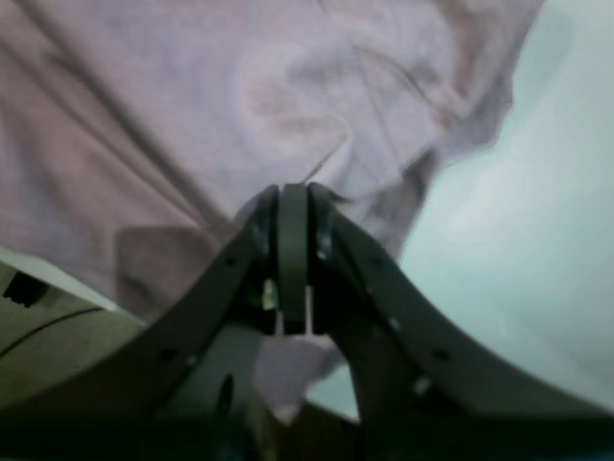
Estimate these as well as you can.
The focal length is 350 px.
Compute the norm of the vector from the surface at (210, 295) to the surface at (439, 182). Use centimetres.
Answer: 15.6 cm
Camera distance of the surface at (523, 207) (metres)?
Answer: 0.203 m
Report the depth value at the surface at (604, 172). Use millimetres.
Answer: 206 mm
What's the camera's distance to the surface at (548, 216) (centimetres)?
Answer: 20.7 cm
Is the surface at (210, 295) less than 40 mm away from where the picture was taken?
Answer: No
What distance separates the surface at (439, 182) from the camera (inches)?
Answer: 7.5 in
